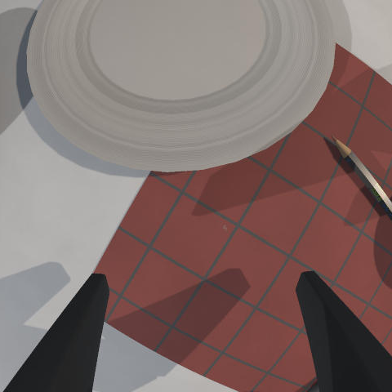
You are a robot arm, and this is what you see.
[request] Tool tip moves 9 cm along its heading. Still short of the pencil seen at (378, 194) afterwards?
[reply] No.
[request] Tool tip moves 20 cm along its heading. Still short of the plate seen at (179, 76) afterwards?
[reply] No.
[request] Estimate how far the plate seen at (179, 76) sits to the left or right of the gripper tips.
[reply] It comes to 1.5 cm left.
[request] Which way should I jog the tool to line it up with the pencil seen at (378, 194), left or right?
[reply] Right, as far as I can tell.
